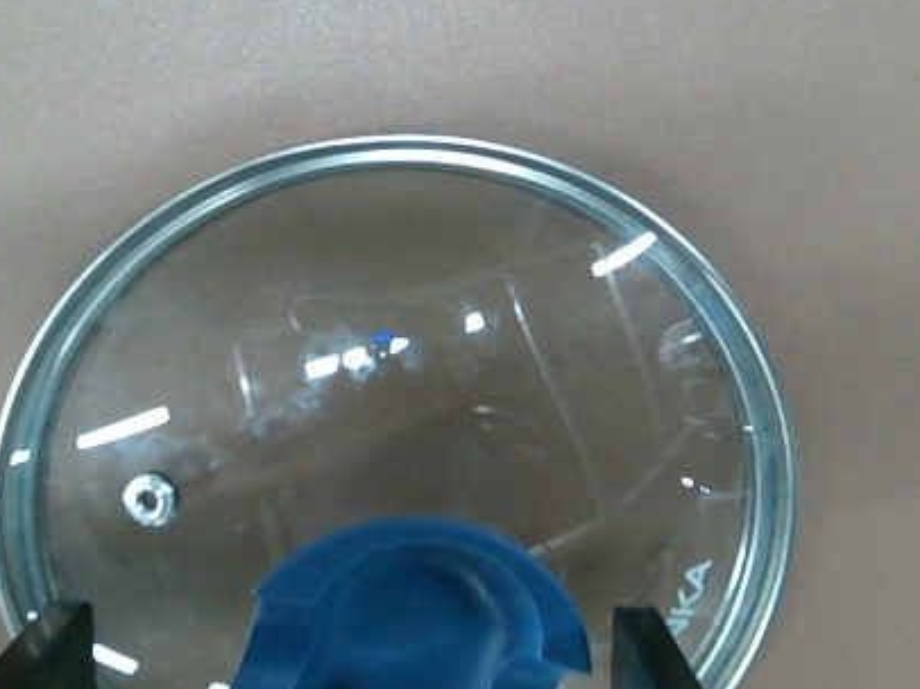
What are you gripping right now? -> You don't appear to be gripping anything; the lid's knob is between your open fingers.
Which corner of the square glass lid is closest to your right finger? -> None; the lid is round.
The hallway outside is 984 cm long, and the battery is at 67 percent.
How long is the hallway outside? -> The hallway outside is 984 cm long.
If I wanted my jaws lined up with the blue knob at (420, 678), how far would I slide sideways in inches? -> 0.5 inches to the right
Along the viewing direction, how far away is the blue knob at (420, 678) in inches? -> 5.7 inches
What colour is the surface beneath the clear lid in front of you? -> The surface is a greyish brown.
